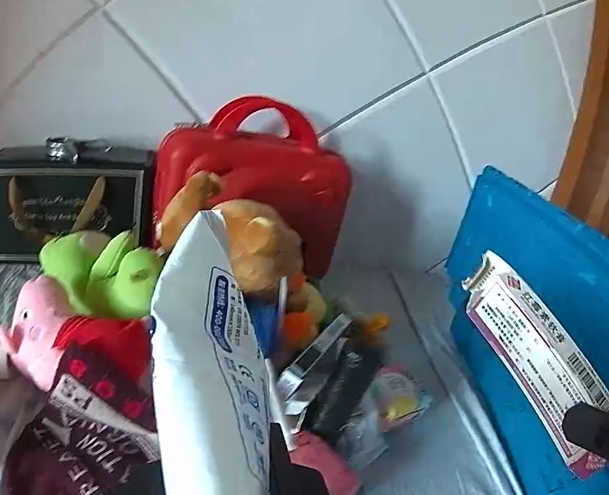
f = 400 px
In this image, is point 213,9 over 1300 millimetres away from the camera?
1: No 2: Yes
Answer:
1: No
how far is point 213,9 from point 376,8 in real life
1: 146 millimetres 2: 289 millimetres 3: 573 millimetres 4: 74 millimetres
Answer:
2: 289 millimetres
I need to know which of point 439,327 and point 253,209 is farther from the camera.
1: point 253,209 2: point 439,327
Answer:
2: point 439,327
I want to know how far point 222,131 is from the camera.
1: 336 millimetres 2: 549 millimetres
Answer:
2: 549 millimetres
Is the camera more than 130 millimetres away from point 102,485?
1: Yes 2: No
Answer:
1: Yes
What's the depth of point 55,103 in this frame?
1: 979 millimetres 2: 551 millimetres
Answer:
2: 551 millimetres
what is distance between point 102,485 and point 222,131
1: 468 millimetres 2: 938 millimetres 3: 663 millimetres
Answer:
1: 468 millimetres
